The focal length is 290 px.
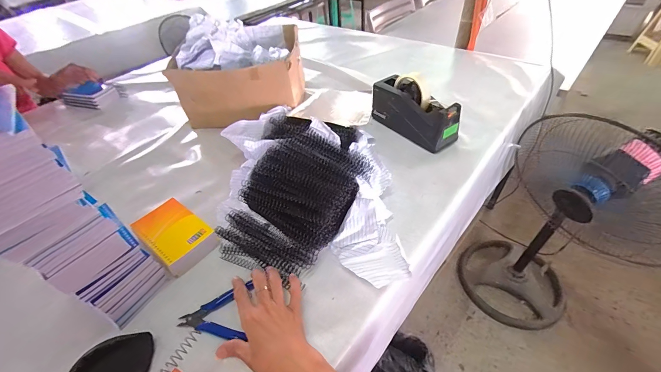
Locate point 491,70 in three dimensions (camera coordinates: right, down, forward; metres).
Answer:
(0.465, -0.333, 0.840)

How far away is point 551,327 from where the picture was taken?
1.049 m

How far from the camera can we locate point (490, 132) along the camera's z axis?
2.081 ft

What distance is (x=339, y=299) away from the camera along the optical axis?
407 millimetres

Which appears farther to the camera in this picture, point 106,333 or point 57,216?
point 106,333

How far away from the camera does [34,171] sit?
0.863ft

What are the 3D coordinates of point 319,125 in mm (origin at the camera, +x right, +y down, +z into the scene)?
(-20, -116, 553)

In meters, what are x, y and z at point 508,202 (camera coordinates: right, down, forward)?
(0.847, 0.080, 1.383)

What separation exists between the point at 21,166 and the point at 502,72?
3.266ft

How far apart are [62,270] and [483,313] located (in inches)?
49.59

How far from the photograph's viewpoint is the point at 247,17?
5.401 feet

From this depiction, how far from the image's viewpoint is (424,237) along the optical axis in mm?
469

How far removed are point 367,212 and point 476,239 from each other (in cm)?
105.0

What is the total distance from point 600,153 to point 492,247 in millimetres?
712

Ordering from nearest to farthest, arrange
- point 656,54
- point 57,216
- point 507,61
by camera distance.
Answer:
point 57,216, point 507,61, point 656,54

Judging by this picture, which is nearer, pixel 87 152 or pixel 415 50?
pixel 87 152

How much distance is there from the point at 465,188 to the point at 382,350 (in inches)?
13.07

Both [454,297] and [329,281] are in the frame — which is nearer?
[329,281]

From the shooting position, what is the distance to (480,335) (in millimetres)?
1068

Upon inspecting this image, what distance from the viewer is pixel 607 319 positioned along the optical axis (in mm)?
1066

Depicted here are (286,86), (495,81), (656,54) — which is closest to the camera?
(286,86)

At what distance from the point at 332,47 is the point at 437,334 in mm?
1122

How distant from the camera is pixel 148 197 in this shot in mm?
573
